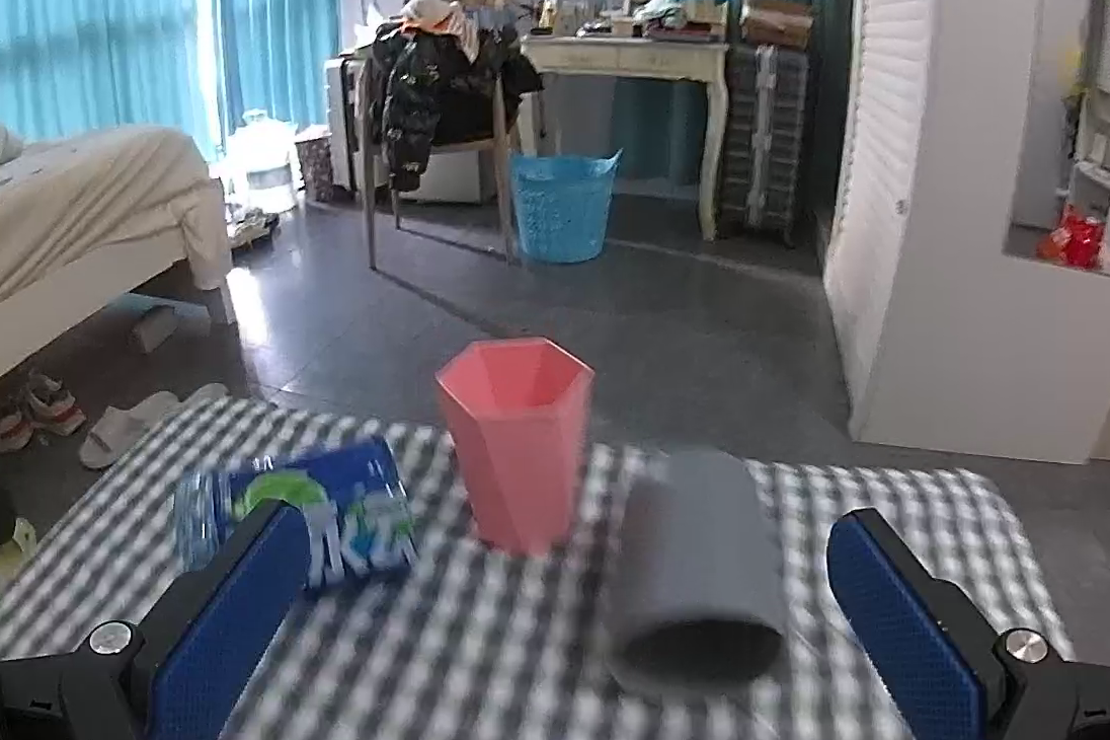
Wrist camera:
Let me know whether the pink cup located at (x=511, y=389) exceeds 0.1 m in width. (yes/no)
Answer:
No.
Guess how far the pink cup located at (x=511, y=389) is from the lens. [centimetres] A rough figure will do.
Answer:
Approximately 32 cm.
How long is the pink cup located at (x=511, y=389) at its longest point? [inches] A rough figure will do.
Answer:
Approximately 4 in.
